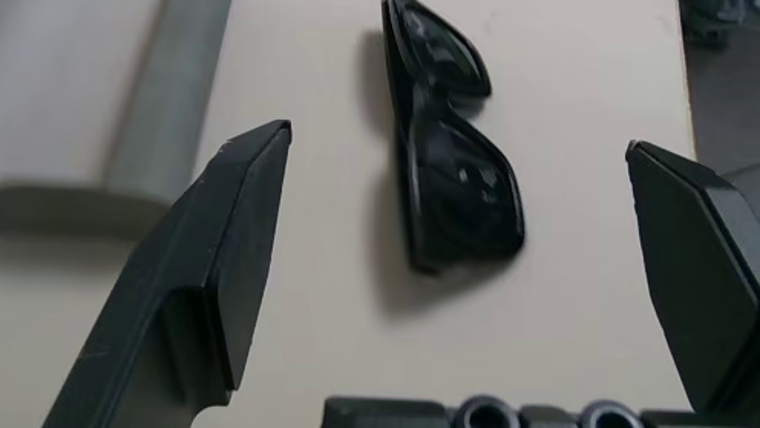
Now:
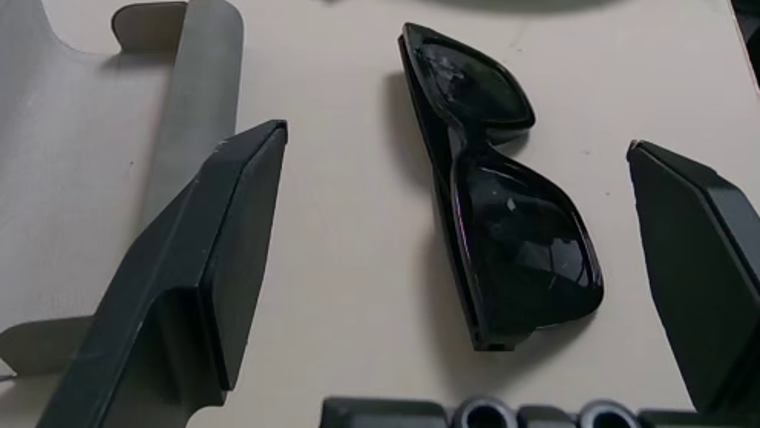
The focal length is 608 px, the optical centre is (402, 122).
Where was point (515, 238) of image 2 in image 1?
[459, 190]
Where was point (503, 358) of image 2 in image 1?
[431, 283]
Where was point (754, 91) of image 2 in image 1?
[685, 104]
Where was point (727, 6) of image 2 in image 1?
[676, 29]
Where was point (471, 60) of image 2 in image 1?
[444, 32]
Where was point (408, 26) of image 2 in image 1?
out of view
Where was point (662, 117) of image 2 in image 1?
[602, 113]
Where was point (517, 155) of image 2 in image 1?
[471, 118]
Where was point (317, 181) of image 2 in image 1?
[289, 112]
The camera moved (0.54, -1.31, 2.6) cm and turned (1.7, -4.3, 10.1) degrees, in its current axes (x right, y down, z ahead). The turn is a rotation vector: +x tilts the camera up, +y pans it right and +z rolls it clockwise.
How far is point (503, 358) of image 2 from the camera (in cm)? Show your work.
In image 1: (431, 283)
Lens distortion: small
Corrected for the turn = (431, 283) rotated by (-1.7, 4.3, -10.1) degrees = (507, 292)
Parallax in y = 292 − 358 = -66 px
Pixels from centre = 292 − 122 = 170 px
Depth = (focal length × move down − pixels from centre × move ahead) / parallax = (608 × (-1.31) − 170 × 2.6) / (-66) = (-796.48 − 442) / (-66) = -1238.48 / (-66) = 18.8 cm
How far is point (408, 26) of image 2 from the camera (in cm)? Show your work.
In image 1: out of view, so can't triangulate
Depth ≈ 28.0 cm
